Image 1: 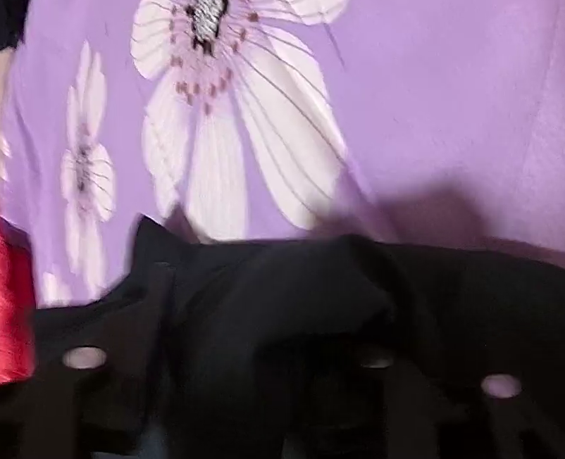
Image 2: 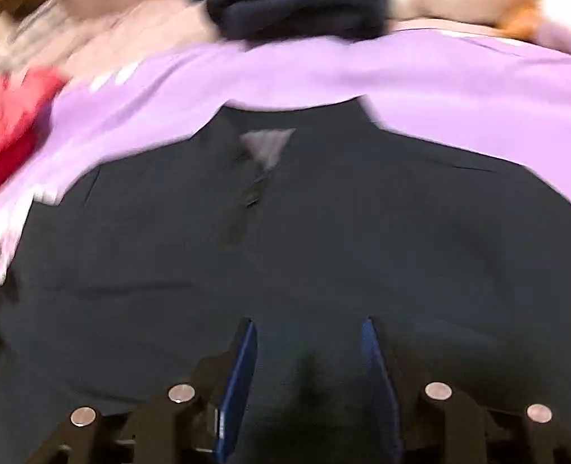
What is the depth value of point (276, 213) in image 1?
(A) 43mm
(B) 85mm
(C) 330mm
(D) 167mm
(D) 167mm

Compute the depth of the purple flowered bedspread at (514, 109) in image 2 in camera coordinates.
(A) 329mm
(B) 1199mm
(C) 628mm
(A) 329mm

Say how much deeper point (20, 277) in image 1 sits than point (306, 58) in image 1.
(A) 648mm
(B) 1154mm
(A) 648mm

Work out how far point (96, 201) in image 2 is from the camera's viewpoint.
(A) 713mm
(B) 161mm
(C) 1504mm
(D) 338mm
(D) 338mm

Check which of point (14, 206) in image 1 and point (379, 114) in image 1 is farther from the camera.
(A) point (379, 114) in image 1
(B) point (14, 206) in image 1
(B) point (14, 206) in image 1

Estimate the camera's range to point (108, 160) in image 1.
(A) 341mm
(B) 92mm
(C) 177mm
(A) 341mm

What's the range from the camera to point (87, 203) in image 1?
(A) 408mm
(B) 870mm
(A) 408mm

